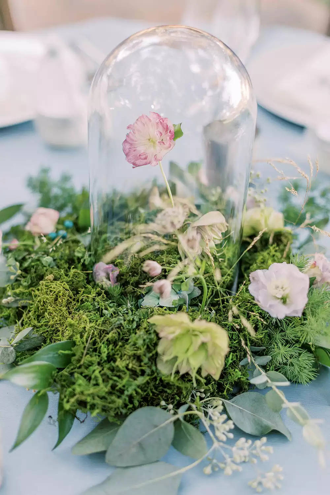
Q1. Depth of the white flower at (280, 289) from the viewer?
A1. around 0.559 m

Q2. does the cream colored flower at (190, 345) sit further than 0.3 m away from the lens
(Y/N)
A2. Y

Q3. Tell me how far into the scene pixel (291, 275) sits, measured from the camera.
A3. around 0.557 m

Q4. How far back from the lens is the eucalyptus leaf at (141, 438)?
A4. around 0.499 m

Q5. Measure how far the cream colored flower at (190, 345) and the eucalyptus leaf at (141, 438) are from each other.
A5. around 0.076 m

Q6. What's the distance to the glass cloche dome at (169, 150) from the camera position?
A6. around 0.597 m

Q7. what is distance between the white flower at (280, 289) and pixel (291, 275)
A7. around 0.015 m

